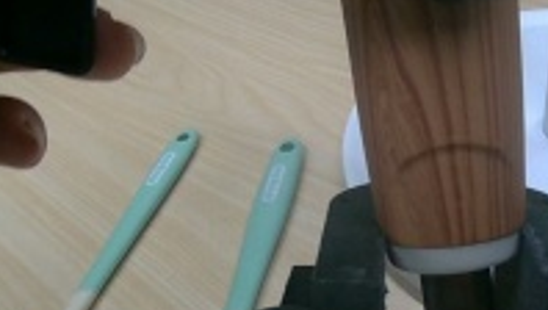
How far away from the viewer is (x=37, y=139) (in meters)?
0.178

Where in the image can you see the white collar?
[455, 253]

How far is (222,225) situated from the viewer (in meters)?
0.289

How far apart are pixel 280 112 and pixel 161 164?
0.070m

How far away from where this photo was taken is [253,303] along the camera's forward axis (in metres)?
0.248

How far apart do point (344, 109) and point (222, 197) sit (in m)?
0.081

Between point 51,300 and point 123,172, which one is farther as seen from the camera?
point 123,172

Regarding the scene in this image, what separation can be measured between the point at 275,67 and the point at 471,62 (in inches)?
12.24

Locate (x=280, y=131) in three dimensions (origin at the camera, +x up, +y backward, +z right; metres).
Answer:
(0.012, -0.330, 0.005)

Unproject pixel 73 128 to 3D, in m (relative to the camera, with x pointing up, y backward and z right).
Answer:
(0.014, -0.379, -0.113)

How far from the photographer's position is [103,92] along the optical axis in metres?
0.403

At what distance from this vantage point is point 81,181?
0.340 m

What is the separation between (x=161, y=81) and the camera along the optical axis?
0.396 m

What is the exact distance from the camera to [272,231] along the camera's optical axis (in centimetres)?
27.0

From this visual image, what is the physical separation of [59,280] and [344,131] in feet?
0.497

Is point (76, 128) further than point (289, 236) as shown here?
Yes

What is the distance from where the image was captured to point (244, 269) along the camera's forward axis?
25.8 centimetres
